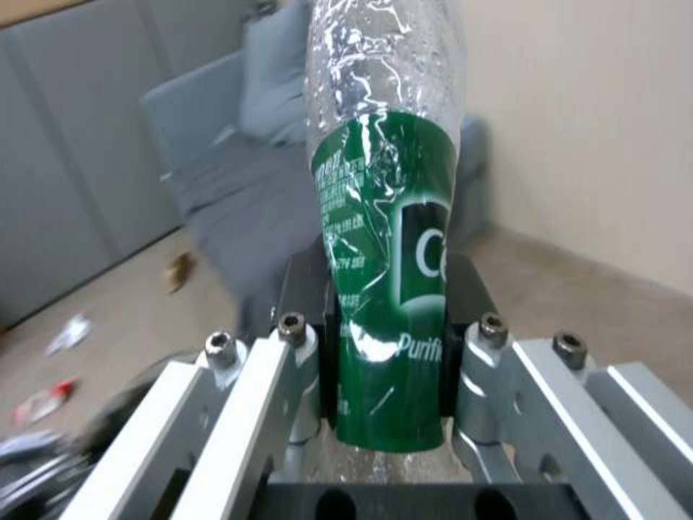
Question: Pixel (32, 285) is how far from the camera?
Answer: The camera sees pixel (32, 285) at a depth of 173 centimeters.

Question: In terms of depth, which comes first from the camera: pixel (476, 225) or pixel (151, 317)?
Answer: Looking at pixel (476, 225) and pixel (151, 317), what sits nearer the lens is pixel (476, 225).

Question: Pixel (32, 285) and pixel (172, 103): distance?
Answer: A straight line from pixel (32, 285) to pixel (172, 103) would be 97 centimeters long.

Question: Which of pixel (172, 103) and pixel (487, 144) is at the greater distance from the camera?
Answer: Measured from the camera, the farther of pixel (172, 103) and pixel (487, 144) is pixel (172, 103).

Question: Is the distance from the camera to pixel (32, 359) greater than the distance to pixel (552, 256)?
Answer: Yep

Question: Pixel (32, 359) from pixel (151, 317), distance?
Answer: The distance of pixel (32, 359) from pixel (151, 317) is about 54 centimeters.

